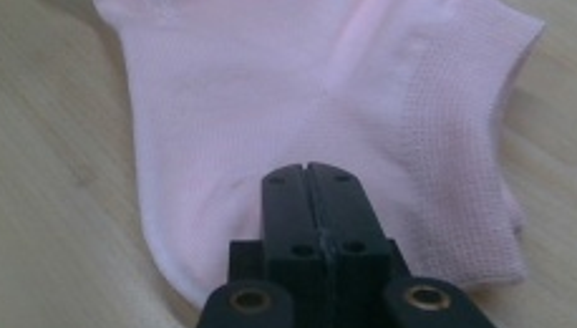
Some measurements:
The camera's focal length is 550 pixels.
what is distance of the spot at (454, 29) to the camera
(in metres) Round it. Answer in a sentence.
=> The depth is 0.11 meters.
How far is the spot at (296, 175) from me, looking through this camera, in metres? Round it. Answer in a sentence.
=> I'd estimate 0.09 meters.
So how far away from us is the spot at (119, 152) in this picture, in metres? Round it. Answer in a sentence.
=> Its depth is about 0.13 meters.
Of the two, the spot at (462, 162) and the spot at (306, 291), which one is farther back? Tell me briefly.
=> The spot at (462, 162), by depth.
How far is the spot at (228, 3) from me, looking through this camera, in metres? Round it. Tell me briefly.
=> Depth: 0.15 meters.
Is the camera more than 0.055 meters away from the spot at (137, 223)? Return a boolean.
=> true
